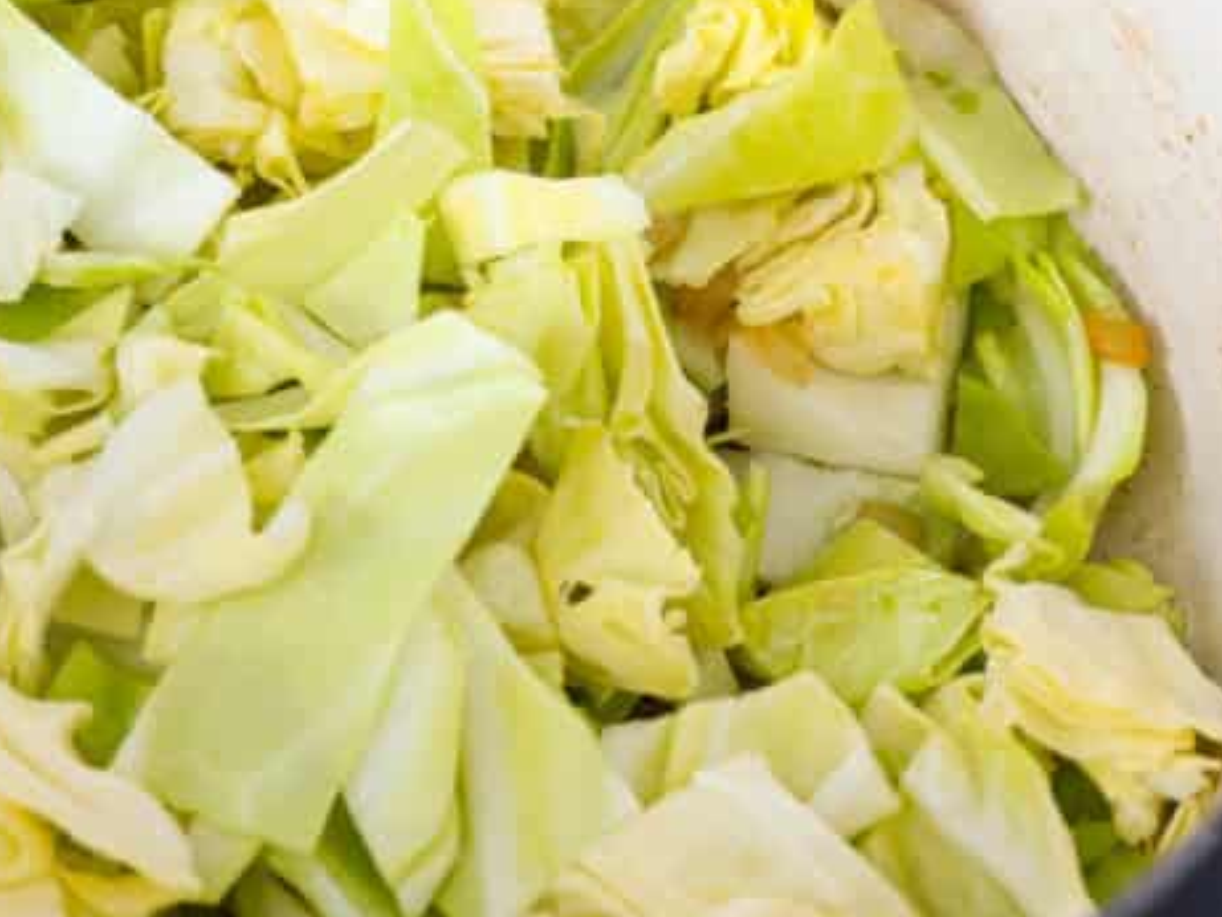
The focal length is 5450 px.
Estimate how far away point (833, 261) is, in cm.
54.9
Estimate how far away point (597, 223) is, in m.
0.54
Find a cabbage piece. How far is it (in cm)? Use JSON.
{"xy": [337, 594], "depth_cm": 51.2}
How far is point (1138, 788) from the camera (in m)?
0.51
